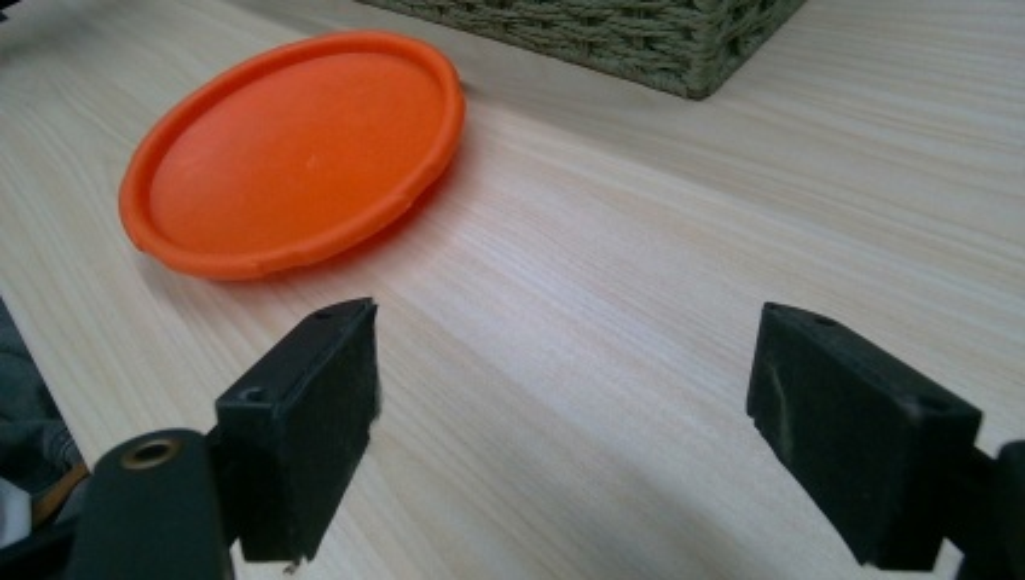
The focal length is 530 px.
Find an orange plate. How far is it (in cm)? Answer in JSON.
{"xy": [300, 151], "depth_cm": 23.9}
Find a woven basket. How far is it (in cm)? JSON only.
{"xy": [673, 44], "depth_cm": 20.9}
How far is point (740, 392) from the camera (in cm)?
14.5
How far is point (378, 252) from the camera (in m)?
0.203
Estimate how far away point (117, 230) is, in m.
0.244
